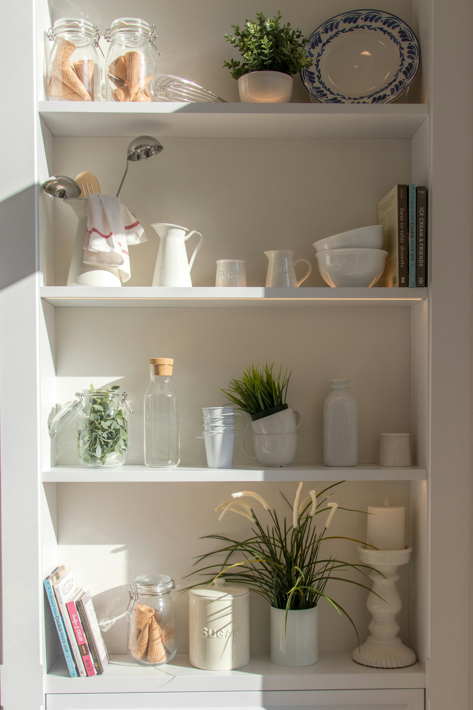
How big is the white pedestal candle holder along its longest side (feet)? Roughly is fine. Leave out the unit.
1

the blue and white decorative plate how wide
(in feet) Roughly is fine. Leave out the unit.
1

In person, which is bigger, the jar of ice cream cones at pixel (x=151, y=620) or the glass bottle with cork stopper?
glass bottle with cork stopper

